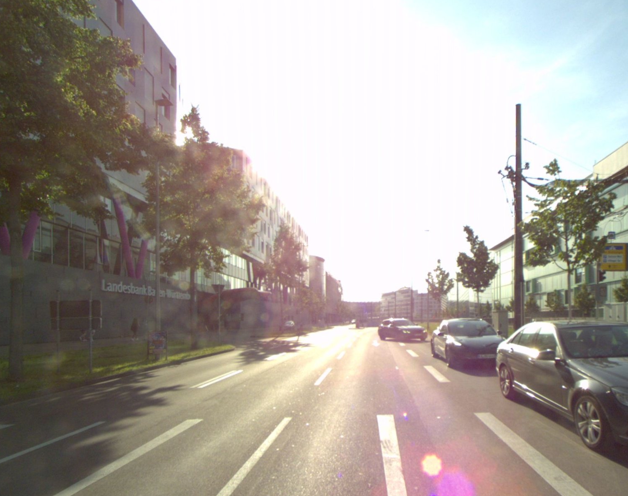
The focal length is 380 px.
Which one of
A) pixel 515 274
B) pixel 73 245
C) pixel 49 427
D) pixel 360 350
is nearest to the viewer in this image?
pixel 49 427

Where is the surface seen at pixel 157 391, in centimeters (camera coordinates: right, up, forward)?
(-381, -360, 966)

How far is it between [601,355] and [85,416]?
898 centimetres

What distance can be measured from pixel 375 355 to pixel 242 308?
4535 centimetres

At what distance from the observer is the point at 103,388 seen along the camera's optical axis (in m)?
10.4

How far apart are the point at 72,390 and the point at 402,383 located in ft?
26.7

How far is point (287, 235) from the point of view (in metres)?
41.0

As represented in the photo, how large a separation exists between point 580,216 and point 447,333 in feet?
17.0

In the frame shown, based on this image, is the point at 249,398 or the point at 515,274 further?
the point at 515,274

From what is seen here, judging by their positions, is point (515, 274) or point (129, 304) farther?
point (129, 304)

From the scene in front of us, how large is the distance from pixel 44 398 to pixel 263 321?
202 ft

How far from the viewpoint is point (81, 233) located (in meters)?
31.4

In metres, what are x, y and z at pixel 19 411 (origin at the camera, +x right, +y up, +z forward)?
(-5.82, -3.33, 8.14)

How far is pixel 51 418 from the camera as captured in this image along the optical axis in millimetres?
7370

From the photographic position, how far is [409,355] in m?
15.1

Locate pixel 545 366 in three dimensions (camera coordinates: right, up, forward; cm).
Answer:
(305, -151, 440)

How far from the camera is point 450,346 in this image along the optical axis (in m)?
10.2

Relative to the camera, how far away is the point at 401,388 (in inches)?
322

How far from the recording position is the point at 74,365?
14.7 meters

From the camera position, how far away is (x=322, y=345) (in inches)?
888

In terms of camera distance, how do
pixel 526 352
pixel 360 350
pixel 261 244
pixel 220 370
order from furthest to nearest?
pixel 261 244
pixel 360 350
pixel 220 370
pixel 526 352

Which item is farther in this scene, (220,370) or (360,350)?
(360,350)

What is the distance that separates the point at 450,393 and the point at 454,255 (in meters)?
15.0
